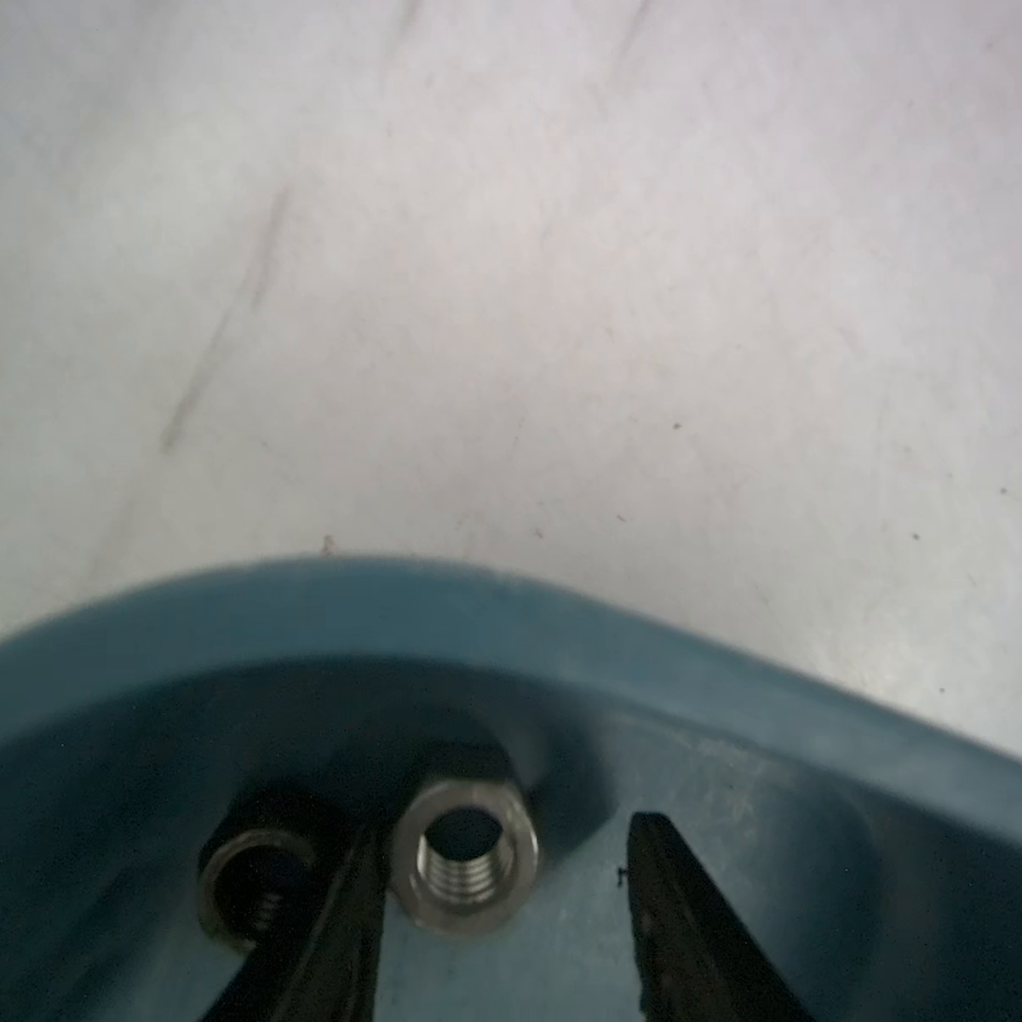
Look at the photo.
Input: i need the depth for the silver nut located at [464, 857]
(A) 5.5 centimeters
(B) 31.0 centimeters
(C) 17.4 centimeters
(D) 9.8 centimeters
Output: (D) 9.8 centimeters
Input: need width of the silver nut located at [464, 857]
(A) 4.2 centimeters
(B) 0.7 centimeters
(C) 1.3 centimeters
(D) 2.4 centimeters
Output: (D) 2.4 centimeters
